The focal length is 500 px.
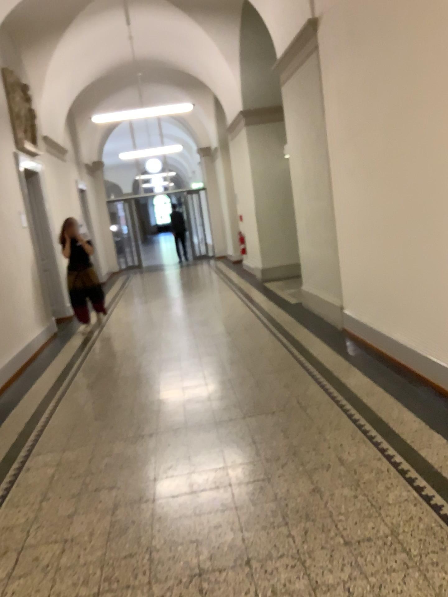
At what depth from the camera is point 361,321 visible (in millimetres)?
4707

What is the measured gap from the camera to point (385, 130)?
362 centimetres

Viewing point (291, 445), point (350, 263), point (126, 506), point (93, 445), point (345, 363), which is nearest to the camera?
point (126, 506)

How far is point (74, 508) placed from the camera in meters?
2.59

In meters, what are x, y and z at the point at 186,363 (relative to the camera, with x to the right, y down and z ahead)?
(-0.36, 0.64, 4.78)

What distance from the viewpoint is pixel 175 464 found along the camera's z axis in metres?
2.89

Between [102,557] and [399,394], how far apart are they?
2188 mm

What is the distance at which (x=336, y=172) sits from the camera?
4.77m

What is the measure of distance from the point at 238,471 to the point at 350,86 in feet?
10.4

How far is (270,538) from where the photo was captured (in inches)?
84.1

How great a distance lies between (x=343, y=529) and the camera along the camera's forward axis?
2.14 m

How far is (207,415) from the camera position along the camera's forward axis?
353 centimetres

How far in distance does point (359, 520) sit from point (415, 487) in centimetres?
36

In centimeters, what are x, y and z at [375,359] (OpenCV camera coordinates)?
(127, 53, 423)

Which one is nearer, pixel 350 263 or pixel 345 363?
pixel 345 363

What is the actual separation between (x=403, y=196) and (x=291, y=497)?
2.17 metres

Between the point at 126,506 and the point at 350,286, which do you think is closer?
the point at 126,506

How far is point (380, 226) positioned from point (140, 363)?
2.60 m

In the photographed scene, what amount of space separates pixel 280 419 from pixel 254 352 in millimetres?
1575

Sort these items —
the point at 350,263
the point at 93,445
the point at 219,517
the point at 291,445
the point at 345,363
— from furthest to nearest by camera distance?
1. the point at 350,263
2. the point at 345,363
3. the point at 93,445
4. the point at 291,445
5. the point at 219,517

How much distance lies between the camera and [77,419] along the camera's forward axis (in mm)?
3783

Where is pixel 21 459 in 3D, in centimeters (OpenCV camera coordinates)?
(-131, 105, 324)
